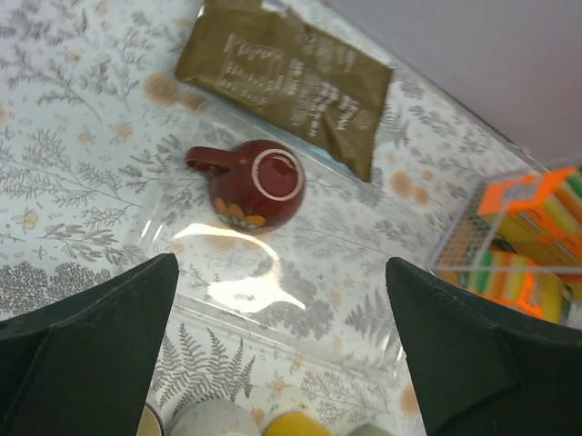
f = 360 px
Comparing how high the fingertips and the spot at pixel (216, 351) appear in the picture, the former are higher.
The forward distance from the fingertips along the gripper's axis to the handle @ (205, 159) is 0.21 m.
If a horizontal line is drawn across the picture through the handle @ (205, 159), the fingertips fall below it.
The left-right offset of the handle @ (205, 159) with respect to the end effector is 0.08 m to the left.
